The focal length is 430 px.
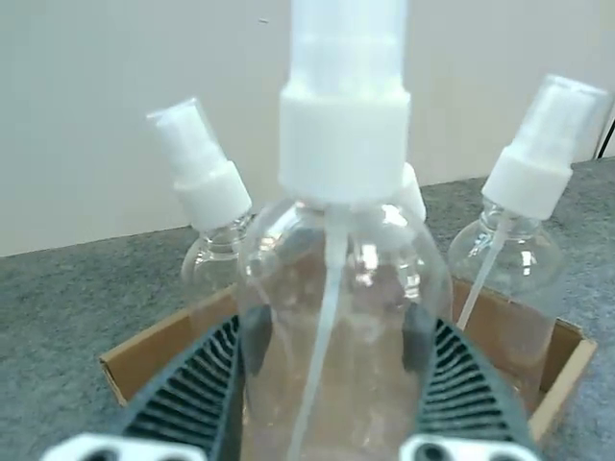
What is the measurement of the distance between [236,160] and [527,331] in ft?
0.848

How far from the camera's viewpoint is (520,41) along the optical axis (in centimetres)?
35.4

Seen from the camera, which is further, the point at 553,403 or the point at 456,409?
the point at 553,403

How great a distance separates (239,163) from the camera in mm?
355

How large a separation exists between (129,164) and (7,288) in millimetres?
126

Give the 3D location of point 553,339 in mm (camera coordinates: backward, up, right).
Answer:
(-190, -48, 102)

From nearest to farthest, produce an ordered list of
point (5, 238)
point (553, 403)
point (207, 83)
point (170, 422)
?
point (170, 422)
point (553, 403)
point (207, 83)
point (5, 238)

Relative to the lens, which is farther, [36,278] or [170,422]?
[36,278]

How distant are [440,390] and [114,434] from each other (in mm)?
64

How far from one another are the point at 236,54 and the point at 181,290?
17.3cm

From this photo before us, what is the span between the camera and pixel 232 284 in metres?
0.158

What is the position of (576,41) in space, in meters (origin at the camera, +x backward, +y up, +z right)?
(-0.365, 0.160, 0.217)

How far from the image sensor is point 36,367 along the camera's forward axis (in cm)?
24.7

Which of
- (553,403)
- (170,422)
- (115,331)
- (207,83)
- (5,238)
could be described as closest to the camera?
(170,422)

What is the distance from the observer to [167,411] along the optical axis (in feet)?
0.276

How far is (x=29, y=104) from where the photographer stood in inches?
11.97

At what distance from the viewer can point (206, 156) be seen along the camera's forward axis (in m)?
0.137

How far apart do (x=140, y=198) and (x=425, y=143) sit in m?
0.246

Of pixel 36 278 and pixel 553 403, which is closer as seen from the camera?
pixel 553 403

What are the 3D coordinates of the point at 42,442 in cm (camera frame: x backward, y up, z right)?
(-20.4, -10.0, -13.1)

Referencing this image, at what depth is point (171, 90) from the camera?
0.317 m

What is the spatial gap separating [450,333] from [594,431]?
13.9 centimetres

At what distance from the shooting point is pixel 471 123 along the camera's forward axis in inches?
15.06
